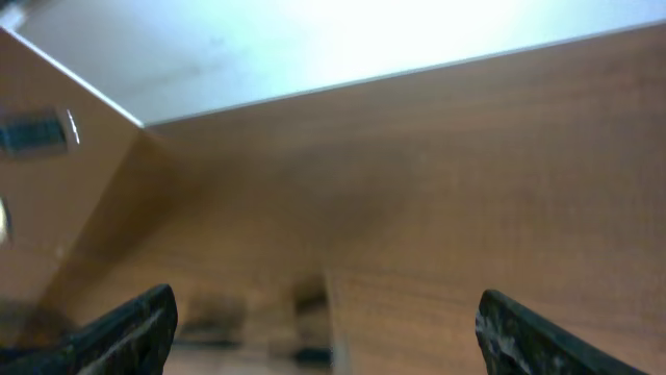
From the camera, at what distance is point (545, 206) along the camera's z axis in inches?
15.84

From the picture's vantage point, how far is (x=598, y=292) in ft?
1.113

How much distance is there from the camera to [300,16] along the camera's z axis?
22.82 inches

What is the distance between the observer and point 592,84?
45.1 centimetres

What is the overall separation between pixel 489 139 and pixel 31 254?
1041 mm

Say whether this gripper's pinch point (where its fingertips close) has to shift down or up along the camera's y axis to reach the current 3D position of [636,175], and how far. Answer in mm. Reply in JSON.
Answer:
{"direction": "up", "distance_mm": 46}

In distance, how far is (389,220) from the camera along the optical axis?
1.613ft

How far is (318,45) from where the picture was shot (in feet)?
2.046

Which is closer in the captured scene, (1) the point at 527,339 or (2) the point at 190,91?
(1) the point at 527,339

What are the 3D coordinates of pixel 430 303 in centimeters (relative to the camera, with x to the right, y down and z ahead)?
(12.1, 14.3, 40.9)

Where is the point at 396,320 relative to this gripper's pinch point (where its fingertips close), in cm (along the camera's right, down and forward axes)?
(8.2, 13.1, 32.1)

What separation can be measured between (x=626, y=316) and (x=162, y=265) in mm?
718

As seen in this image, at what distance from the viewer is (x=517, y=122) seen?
1.557 ft

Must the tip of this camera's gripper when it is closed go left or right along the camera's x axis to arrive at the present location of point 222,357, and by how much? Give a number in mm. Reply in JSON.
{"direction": "left", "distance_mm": 163}

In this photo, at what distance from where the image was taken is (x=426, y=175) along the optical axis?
500 mm

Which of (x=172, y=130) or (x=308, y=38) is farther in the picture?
(x=172, y=130)

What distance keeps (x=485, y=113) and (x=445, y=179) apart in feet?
0.408

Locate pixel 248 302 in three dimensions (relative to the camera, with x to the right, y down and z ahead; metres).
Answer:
(-0.130, 0.185, 0.535)

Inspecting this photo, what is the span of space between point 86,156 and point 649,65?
1.197m

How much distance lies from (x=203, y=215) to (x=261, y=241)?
18.4 cm

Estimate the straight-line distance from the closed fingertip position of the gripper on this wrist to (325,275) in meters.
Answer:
0.411

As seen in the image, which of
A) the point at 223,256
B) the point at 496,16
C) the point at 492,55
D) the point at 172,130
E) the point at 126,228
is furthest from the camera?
the point at 172,130

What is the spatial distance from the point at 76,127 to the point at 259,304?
781 mm

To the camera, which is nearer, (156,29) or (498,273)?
(498,273)

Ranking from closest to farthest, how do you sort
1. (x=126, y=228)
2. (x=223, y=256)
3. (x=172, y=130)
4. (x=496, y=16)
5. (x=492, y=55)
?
(x=496, y=16), (x=492, y=55), (x=223, y=256), (x=126, y=228), (x=172, y=130)

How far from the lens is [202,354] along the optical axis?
1.721 ft

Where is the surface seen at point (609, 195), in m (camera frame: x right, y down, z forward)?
(0.315, 0.011, 0.378)
